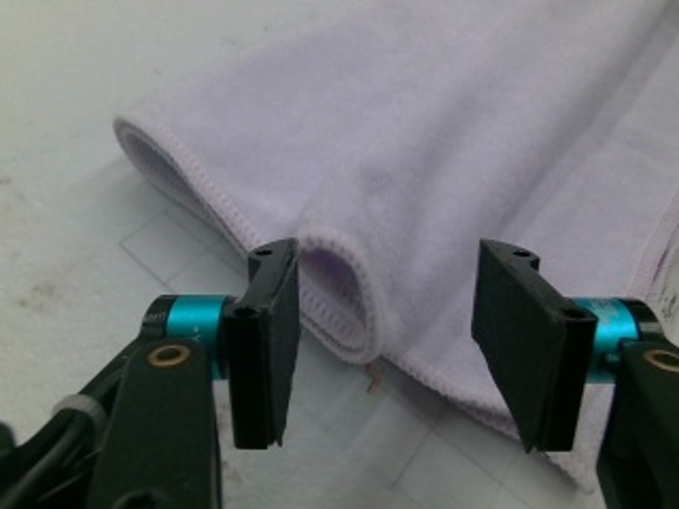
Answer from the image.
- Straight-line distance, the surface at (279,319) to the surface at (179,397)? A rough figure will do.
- Roughly 1 in.
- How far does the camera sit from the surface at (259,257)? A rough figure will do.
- Roughly 4 in.
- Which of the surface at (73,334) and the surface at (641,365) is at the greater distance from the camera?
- The surface at (73,334).
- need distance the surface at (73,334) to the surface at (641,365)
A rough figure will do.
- Roughly 6 in.
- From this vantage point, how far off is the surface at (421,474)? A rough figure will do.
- Roughly 5 in.
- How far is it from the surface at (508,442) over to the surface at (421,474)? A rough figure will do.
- Roughly 1 in.
